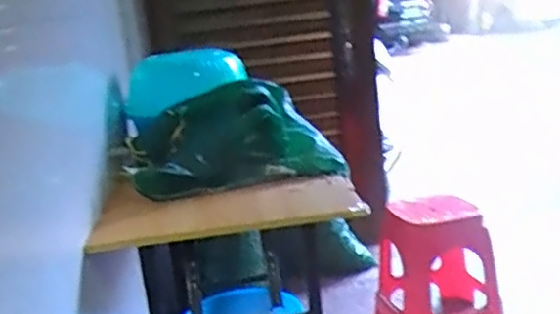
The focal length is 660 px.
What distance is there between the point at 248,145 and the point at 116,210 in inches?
16.21

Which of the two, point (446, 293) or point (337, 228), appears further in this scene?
point (337, 228)

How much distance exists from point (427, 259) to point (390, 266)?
0.202m

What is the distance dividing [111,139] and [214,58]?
525 mm

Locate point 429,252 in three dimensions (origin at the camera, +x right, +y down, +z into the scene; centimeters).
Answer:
(51.7, 32.9, 228.1)

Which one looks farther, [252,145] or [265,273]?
[252,145]

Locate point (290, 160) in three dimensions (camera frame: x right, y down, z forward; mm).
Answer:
(27, 9, 1681)

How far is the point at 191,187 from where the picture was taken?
174.8cm

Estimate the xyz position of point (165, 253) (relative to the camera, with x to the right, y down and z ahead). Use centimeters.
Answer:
(-25.2, 21.2, 145.0)

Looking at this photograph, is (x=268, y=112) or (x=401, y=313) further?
(x=401, y=313)

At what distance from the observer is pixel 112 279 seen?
2006 mm

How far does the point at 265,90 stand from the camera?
1824mm

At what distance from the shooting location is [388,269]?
7.986ft

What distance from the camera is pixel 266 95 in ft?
5.908

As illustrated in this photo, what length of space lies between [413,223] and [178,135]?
933 mm

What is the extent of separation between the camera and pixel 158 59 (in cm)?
200.5

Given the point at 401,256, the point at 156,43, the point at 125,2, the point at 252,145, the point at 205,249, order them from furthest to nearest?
the point at 156,43 → the point at 401,256 → the point at 125,2 → the point at 252,145 → the point at 205,249

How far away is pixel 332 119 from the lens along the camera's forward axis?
112.84 inches

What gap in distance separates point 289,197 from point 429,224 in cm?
82.0

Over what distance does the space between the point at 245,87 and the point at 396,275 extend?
101.8cm

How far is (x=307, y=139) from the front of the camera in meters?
1.821

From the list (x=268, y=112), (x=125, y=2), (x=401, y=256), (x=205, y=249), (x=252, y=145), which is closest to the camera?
(x=205, y=249)

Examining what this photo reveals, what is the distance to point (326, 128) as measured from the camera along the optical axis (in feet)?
9.346
